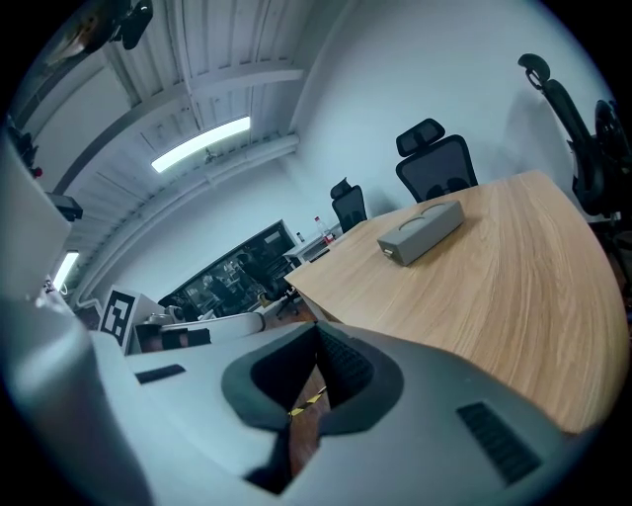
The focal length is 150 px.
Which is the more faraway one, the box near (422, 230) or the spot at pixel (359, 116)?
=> spot at pixel (359, 116)
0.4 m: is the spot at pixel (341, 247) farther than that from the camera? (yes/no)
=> yes
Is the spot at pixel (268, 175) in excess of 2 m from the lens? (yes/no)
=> yes
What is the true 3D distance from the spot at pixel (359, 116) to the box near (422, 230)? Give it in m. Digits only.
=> 1.75
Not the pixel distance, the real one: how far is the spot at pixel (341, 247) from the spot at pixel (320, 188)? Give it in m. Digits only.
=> 2.12
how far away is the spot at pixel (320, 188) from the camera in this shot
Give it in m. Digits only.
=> 2.66
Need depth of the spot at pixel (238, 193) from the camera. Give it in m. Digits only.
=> 2.56
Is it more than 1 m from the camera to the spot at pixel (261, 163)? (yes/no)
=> yes
